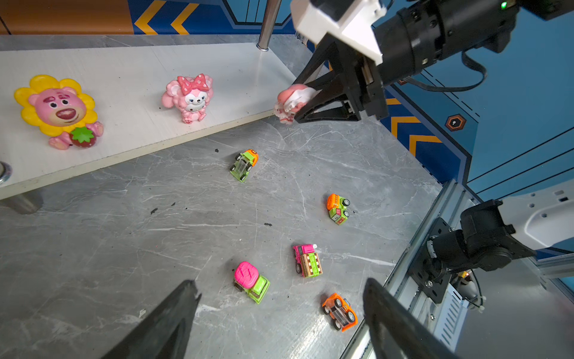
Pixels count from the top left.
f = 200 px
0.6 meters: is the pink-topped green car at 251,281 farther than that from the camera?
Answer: No
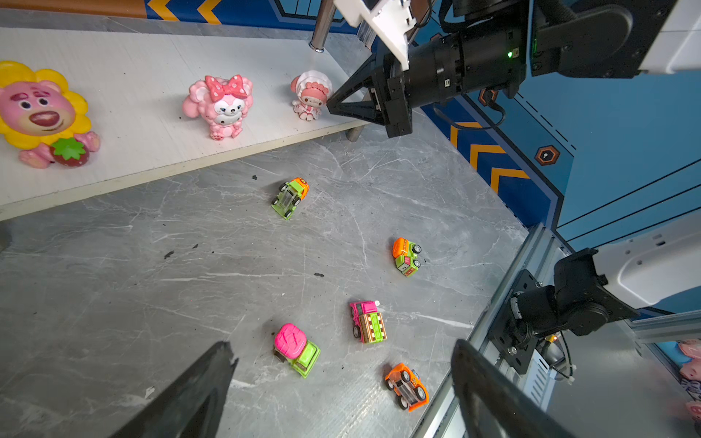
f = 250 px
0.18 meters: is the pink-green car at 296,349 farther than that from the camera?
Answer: Yes
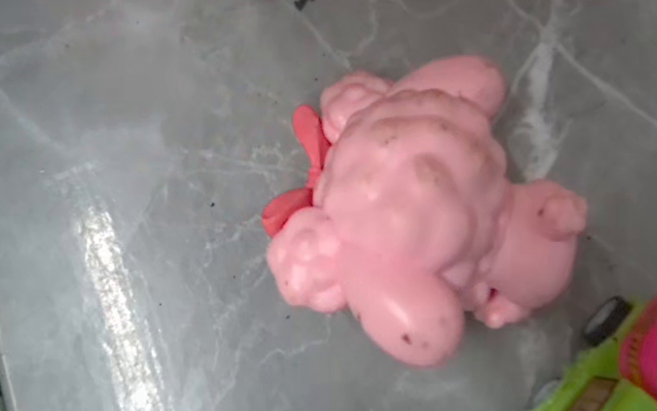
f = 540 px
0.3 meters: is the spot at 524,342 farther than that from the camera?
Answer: No
